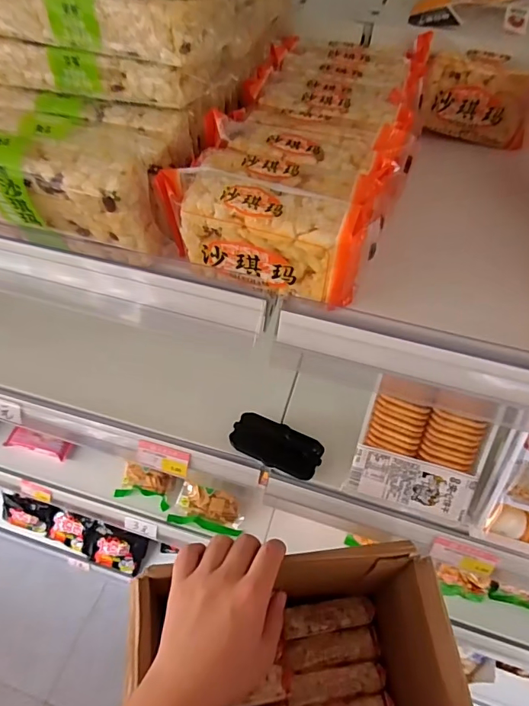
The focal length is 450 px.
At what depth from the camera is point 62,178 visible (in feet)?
0.899

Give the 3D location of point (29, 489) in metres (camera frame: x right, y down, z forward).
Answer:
(-0.495, 0.286, 0.954)

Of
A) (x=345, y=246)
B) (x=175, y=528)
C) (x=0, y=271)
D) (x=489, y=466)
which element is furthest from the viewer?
(x=175, y=528)

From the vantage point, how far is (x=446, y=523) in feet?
1.682

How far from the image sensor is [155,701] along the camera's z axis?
1.083 ft

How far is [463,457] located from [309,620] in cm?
26.9

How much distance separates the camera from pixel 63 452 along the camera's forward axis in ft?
3.141

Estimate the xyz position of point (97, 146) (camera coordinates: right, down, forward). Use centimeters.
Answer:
(-10.6, -13.1, 28.7)

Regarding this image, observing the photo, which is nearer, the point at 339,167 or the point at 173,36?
the point at 173,36

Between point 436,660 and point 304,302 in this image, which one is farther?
point 436,660

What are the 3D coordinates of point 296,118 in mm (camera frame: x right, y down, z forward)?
(24, -173, 335)

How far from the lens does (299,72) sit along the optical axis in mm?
388

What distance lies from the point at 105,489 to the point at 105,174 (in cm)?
80.0

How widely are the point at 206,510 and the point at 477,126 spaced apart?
767mm

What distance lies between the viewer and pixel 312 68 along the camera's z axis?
1.290 ft

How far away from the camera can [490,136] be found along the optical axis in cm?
44.0

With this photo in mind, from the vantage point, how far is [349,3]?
1.476 feet

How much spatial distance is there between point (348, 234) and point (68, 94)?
225mm

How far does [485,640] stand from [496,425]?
58.5 cm

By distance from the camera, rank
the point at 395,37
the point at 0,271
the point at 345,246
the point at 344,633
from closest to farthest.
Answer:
the point at 345,246
the point at 0,271
the point at 395,37
the point at 344,633

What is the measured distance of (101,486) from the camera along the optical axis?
0.932m

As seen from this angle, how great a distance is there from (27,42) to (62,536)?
1.306m

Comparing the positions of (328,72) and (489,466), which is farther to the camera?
(489,466)
